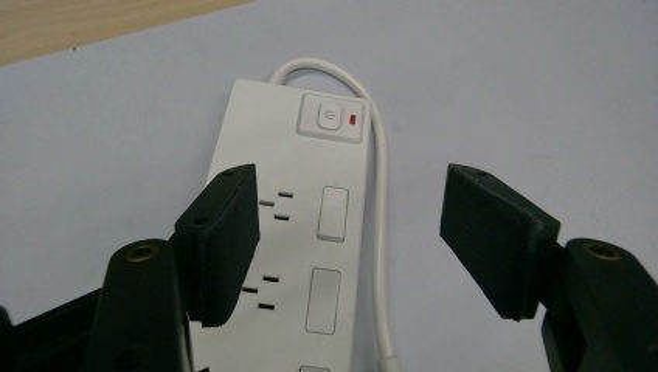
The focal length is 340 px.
Seen from the camera, of point [585, 211] and the strip at [283, 148] the further one is point [585, 211].
Comparing how far point [140, 227] and point [286, 78] are from the camera, the nearer is point [140, 227].
For point [547, 127] versus point [109, 185], closer to the camera is point [109, 185].
Measured point to point, the strip at [283, 148] and point [157, 50] are 5.0 in apart.
The distance from the camera to point [157, 50] is 9.2 in.
